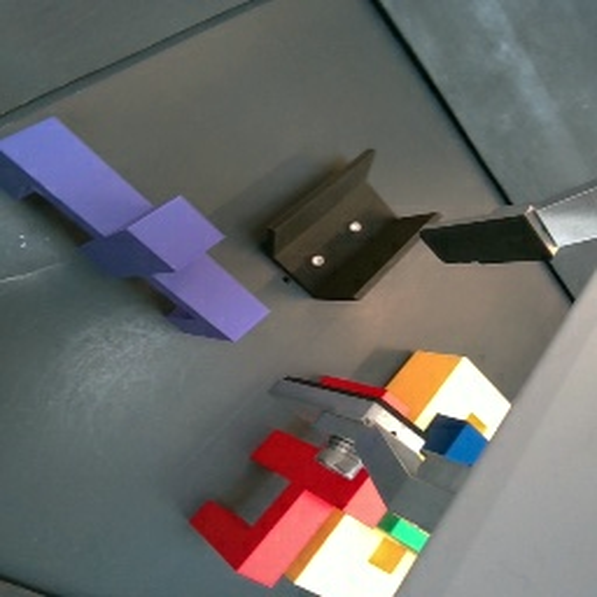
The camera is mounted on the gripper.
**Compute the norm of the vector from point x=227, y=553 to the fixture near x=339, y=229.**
285mm

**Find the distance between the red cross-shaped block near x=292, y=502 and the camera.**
274mm

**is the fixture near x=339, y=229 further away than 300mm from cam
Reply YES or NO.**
YES

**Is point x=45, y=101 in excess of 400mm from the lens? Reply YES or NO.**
NO

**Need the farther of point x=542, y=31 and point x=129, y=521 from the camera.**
point x=542, y=31

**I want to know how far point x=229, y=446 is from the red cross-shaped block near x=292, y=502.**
69mm

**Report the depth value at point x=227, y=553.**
267mm

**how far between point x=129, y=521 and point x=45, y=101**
323mm

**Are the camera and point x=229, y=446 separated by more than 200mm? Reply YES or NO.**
YES

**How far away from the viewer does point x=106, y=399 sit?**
279mm

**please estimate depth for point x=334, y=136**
374mm

